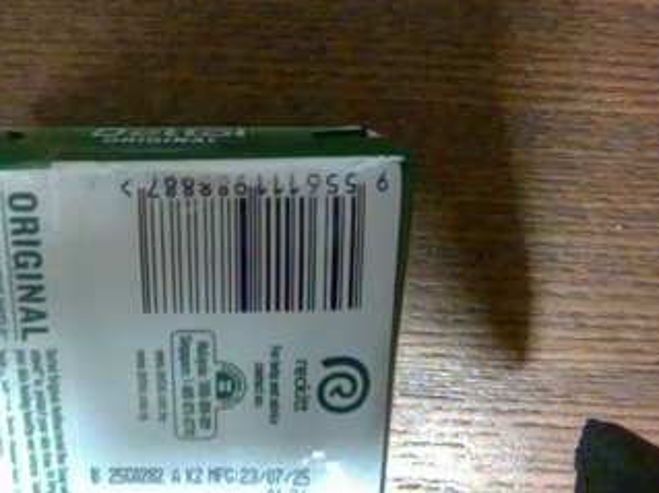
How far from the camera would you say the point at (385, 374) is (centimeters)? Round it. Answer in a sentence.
Along the camera's viewing axis, the point at (385, 374) is 9 cm out.

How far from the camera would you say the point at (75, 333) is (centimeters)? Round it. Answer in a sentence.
Along the camera's viewing axis, the point at (75, 333) is 8 cm out.

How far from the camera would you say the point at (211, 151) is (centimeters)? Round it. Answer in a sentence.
Along the camera's viewing axis, the point at (211, 151) is 8 cm out.

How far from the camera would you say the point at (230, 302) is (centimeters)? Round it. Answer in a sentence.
Along the camera's viewing axis, the point at (230, 302) is 8 cm out.

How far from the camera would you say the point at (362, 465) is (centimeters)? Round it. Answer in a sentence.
Along the camera's viewing axis, the point at (362, 465) is 9 cm out.

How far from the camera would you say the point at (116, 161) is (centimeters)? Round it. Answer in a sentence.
Along the camera's viewing axis, the point at (116, 161) is 7 cm out.

